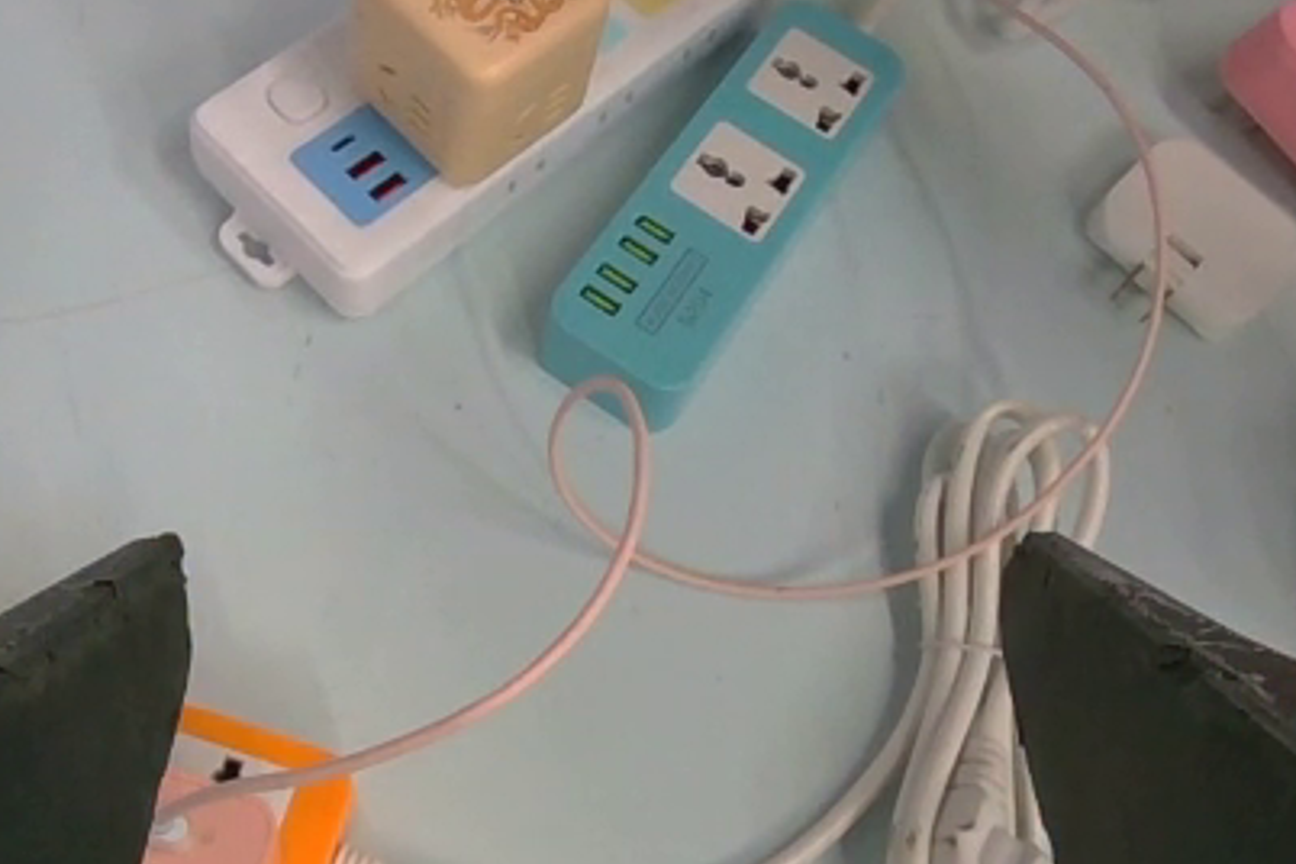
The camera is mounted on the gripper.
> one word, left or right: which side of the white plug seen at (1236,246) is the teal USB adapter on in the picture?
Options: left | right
left
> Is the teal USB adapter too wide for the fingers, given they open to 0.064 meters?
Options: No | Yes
No
